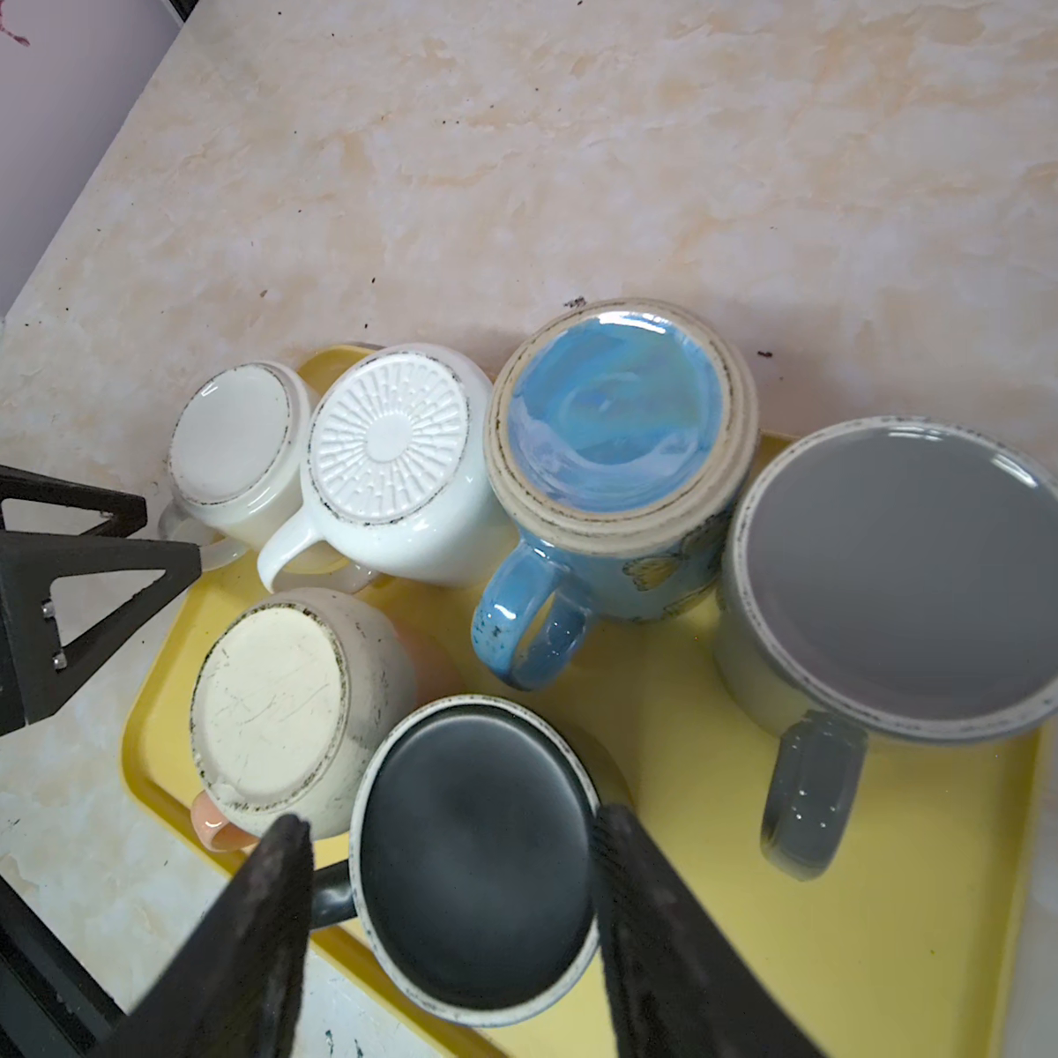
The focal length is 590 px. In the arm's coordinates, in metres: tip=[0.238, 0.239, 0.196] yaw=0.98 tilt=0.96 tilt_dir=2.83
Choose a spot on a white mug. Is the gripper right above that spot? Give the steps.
White mug: pixel (398, 501)
Where the gripper would land: (553, 822)
Error right in the image ≈ -0.052 m
Error up in the image ≈ 0.105 m
Image right, in the arm's axes = (cos(yaw), sin(yaw)) = (cos(0.98), sin(0.98)) = (0.557, 0.830)
Image up, in the arm's axes = (-sin(yaw), cos(yaw)) = (-0.830, 0.557)
Move = error right × image right + error up × image up = -0.052 × (0.557, 0.830) + 0.105 × (-0.830, 0.557) = (-0.116, 0.015) m
New position = tip + move = (0.238, 0.239) + (-0.116, 0.015) = (0.122, 0.254) m
Distance to move = √((-0.116)² + 0.015²) = 0.117 m
Lined up (within 0.02 m)? 0.117 ≥ 0.02, so no
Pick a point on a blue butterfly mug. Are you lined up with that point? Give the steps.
Blue butterfly mug: pixel (622, 424)
Where the gripper would land: (553, 822)
Error right in the image ≈ 0.035 m
Error up in the image ≈ 0.103 m
Image right, in the arm's axes = (cos(yaw), sin(yaw)) = (cos(0.98), sin(0.98)) = (0.557, 0.830)
Image up, in the arm's axes = (-sin(yaw), cos(yaw)) = (-0.830, 0.557)
Move = error right × image right + error up × image up = 0.035 × (0.557, 0.830) + 0.103 × (-0.830, 0.557) = (-0.066, 0.086) m
New position = tip + move = (0.238, 0.239) + (-0.066, 0.086) = (0.172, 0.325) m
Distance to move = √((-0.066)² + 0.086²) = 0.108 m
Lined up (within 0.02 m)? 0.108 ≥ 0.02, so no
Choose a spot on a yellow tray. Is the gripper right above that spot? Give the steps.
Yellow tray: pixel (881, 949)
Where the gripper would land: (553, 822)
Error right in the image ≈ 0.091 m
Error up in the image ≈ -0.039 m
Image right, in the arm's axes = (cos(yaw), sin(yaw)) = (cos(0.98), sin(0.98)) = (0.557, 0.830)
Image up, in the arm's axes = (-sin(yaw), cos(yaw)) = (-0.830, 0.557)
Move = error right × image right + error up × image up = 0.091 × (0.557, 0.830) + (-0.039) × (-0.830, 0.557) = (0.083, 0.054) m
New position = tip + move = (0.238, 0.239) + (0.083, 0.054) = (0.321, 0.293) m
Distance to move = √(0.083² + 0.054²) = 0.099 m
Lined up (within 0.02 m)? 0.099 ≥ 0.02, so no
